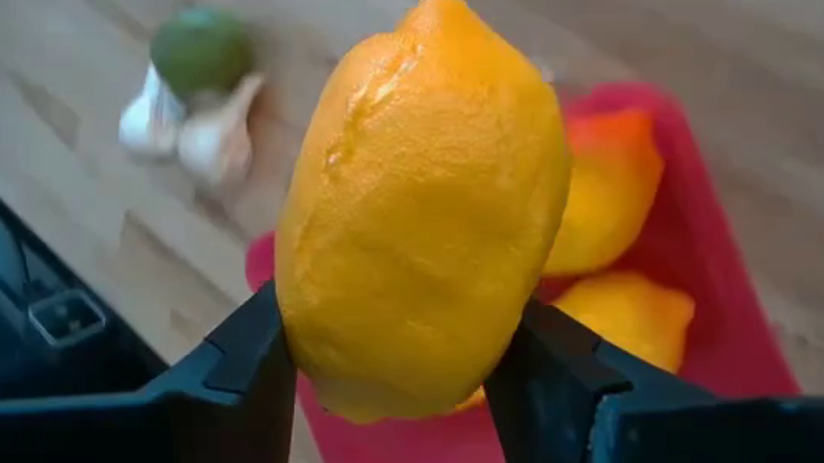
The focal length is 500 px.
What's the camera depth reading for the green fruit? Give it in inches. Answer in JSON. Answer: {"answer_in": 10.4}
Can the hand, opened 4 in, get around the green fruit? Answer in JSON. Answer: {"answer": true}
